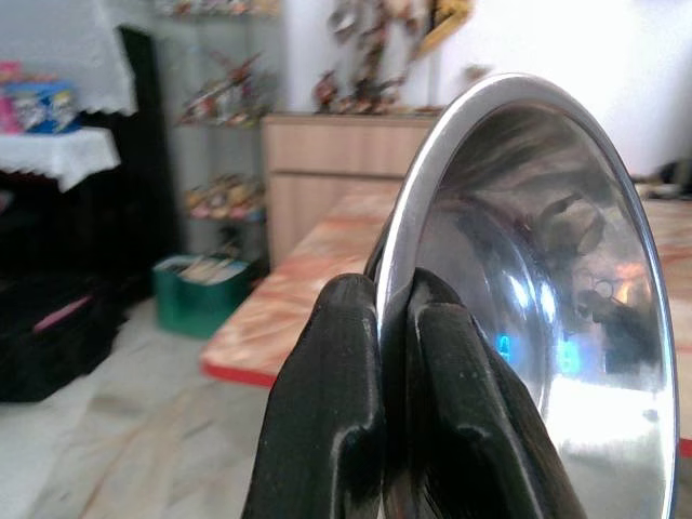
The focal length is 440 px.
In this picture, how far from the camera is point (539,323)?
Answer: About 7.2 inches.
Point (511,375) vs point (491,293): is the first one farther from the camera?
Answer: No.
Checking: how far is point (494,305) from my camera right now?
Answer: About 6.7 inches.
